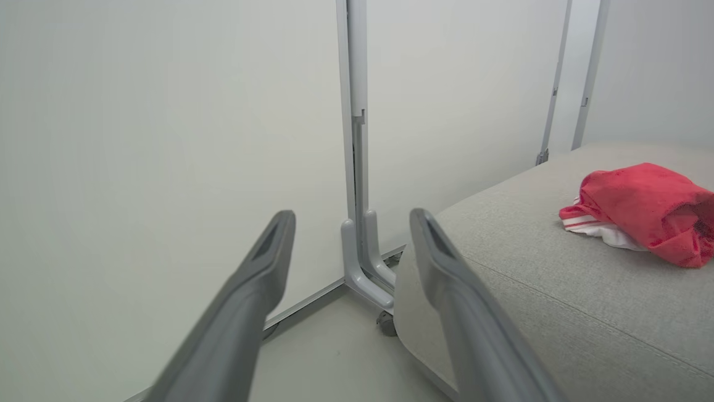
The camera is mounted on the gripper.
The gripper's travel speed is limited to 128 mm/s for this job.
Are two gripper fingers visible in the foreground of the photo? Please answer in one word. Yes
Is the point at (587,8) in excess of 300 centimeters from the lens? Nope
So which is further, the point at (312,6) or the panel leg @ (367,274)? The panel leg @ (367,274)
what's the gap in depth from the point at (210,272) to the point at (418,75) 20.1 centimeters
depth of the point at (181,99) 46.2 centimeters
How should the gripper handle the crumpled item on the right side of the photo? It should pinch a raised fold of the soft fabric gently and lift it slowly.
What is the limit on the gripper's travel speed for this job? The gripper's travel speed is limited to 128 mm/s.
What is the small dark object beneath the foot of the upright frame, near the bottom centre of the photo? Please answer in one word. Caster
